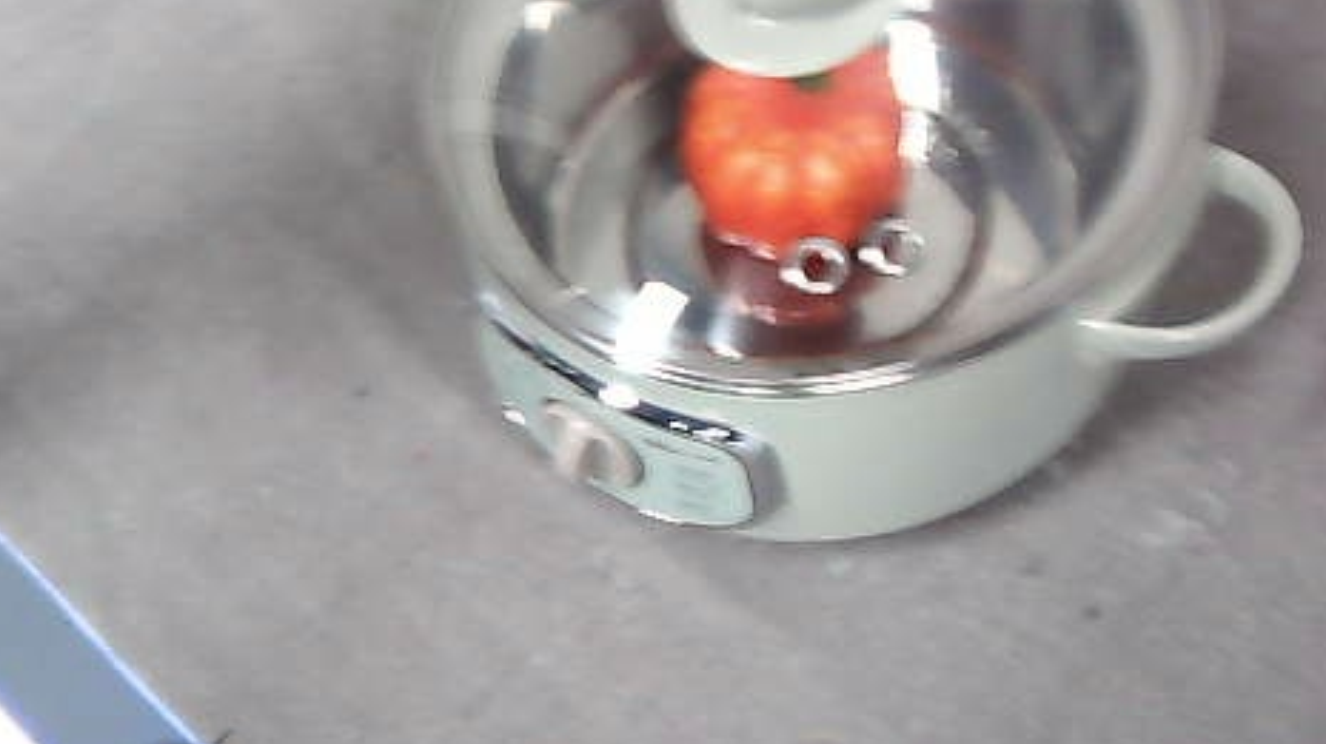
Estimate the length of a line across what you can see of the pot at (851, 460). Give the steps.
Actual size ≈ 24.9 cm
Edge pixels: (443, 196), (1290, 196)
Apparent size = 1290 - 443 = 847 px
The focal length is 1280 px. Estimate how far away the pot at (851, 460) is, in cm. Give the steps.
Depth = focal length × actual size / apparent size = 1280 × 24.9 / 847 = 37.6 cm
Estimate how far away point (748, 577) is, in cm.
48.7
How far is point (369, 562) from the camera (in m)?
0.522
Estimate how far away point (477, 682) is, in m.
0.494
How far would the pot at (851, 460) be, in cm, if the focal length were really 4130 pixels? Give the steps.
Depth = focal length × actual size / apparent size = 4130 × 24.9 / 847 = 121.4 cm
